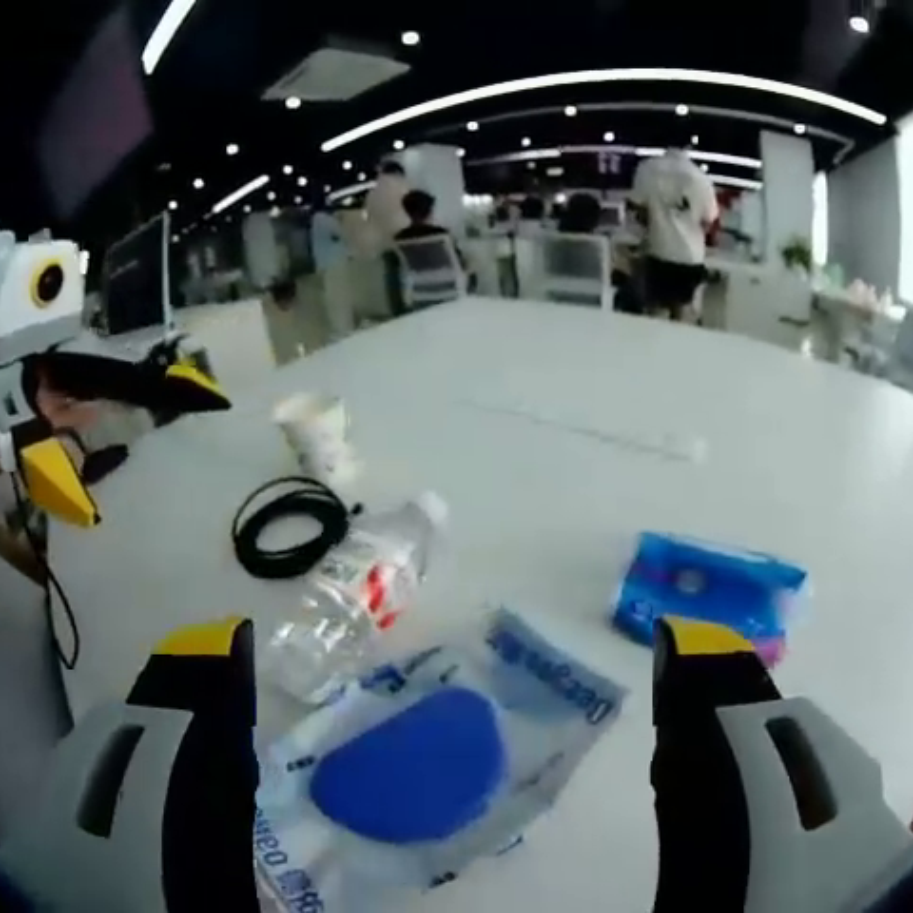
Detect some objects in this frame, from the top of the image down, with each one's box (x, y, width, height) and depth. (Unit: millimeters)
- computer monitor: [599, 202, 27, 28]; 2519 mm
- computer monitor: [101, 213, 72, 122]; 596 mm
- white office chair: [396, 234, 72, 76]; 2750 mm
- white office chair: [538, 234, 76, 76]; 2206 mm
- white paper cup: [274, 394, 82, 91]; 361 mm
- black cable coil: [232, 476, 129, 104]; 373 mm
- clear plastic bottle: [266, 491, 181, 213]; 221 mm
- blue tissue pack: [612, 533, 196, 131]; 199 mm

